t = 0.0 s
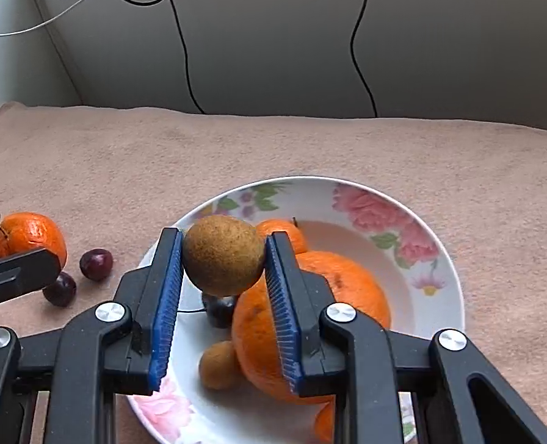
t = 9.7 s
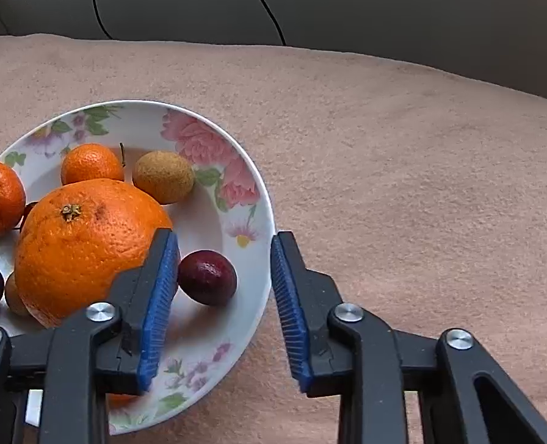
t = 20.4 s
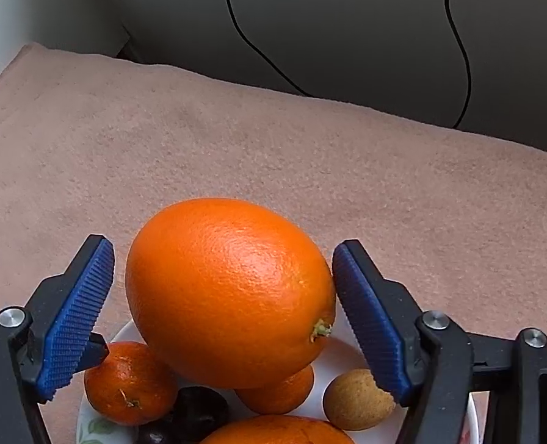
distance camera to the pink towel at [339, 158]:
211 mm
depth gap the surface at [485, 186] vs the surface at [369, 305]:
87 mm
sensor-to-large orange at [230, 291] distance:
95 mm
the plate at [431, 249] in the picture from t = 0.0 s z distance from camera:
193 mm
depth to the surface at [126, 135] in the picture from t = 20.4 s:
261 mm
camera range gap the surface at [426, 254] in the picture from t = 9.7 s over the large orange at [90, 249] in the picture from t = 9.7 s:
63 mm
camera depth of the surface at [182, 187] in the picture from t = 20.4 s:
231 mm
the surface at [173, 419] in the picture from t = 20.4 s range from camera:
155 mm
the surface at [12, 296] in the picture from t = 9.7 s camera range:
150 mm
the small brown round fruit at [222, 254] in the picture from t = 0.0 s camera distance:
111 mm
